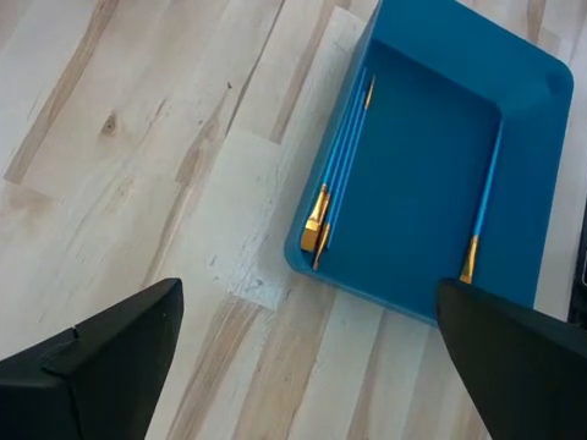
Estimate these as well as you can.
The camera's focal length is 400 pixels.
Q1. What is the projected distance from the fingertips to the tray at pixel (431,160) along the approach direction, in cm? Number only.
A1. 27.0

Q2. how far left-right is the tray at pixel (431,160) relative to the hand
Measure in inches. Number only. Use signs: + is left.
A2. -5.3

